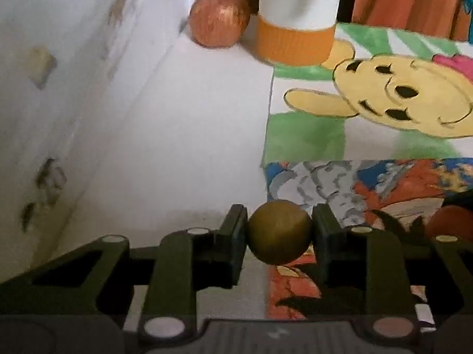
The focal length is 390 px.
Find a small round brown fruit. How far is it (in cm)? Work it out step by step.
Location: (279, 231)
Opposite edges: (279, 200), (279, 264)
Size in the image = 264 - 200 = 64 px
Actual size ≈ 2.4 cm
Distance = focal length · actual size / size in the image = 390 · 2.4 / 64 = 14.6 cm
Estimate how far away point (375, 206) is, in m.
0.241
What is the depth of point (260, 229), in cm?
13.9
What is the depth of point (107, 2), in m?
0.175
